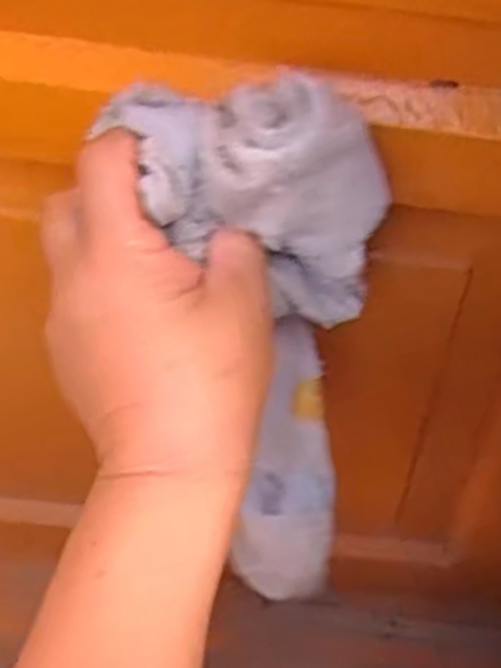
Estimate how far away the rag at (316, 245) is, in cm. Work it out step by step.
Endpoints: (143, 84), (313, 596)
Real span ~ 23.7 cm
Span in pixels = sqrt((313 - 143)**2 + (596 - 84)**2) = 539 px
Focal length ~ 960 px
Depth = focal length * real span / span in pixels = 960 * 23.7 / 539 = 42.2 cm
